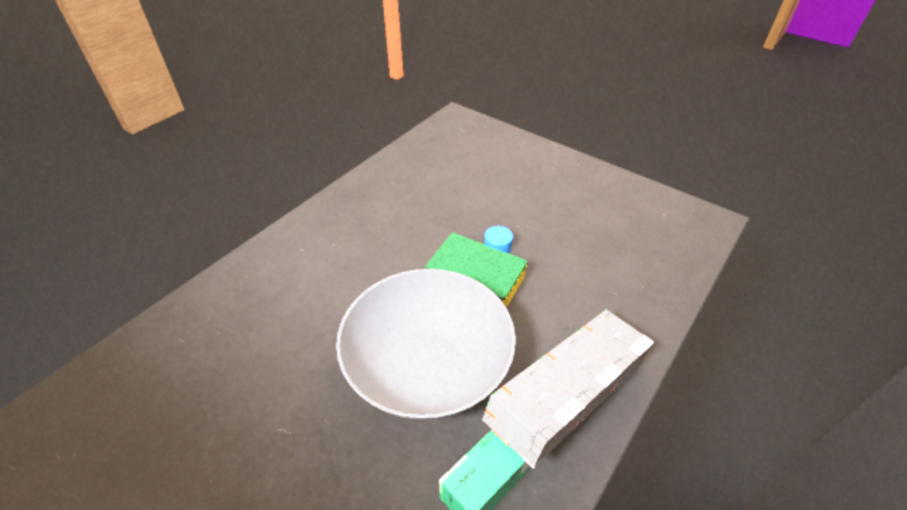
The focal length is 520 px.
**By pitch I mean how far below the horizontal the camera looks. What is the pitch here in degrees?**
46

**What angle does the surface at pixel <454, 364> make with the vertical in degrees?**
90

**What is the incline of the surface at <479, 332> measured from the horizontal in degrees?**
46

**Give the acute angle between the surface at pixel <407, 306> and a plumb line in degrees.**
41

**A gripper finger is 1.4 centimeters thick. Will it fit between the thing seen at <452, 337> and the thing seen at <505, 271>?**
Yes

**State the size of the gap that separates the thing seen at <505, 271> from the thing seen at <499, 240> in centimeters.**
1.2

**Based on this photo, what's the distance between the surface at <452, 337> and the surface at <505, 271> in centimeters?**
11.1

